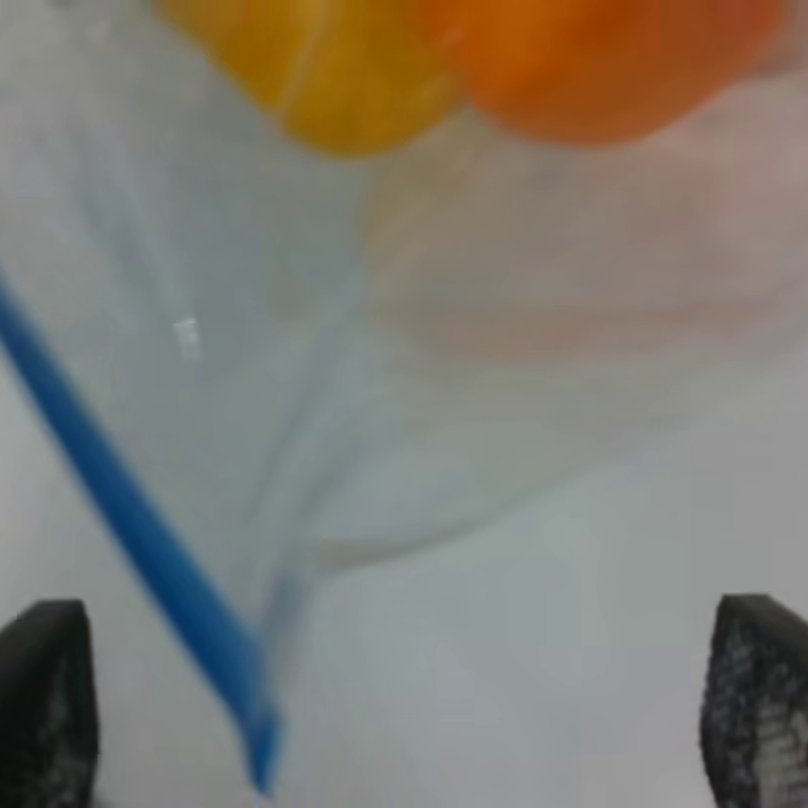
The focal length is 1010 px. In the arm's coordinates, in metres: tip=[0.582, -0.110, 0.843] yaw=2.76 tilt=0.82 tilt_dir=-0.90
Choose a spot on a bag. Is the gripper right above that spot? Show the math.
Bag: pixel (302, 362)
Going straight down, the gripper lands at: (785, 549)
Gap right in the picture ≈ -0.143 m
Gap up in the picture ≈ 0.042 m
Picture right, in the arm's axes = (cos(yaw), sin(yaw)) = (cos(2.76), sin(2.76)) = (-0.928, 0.372)
Picture up, in the arm's axes = (-sin(yaw), cos(yaw)) = (-0.372, -0.928)
Move = gap right · picture right + gap up · picture up = -0.143 · (-0.928, 0.372) + 0.042 · (-0.372, -0.928) = (0.117, -0.092) m
New position = tip + move = (0.582, -0.110) + (0.117, -0.092) = (0.699, -0.202) m
Distance to move = √(0.117² + (-0.092)²) = 0.149 m
Lined up (within 0.02 m)? 0.149 ≥ 0.02, so no
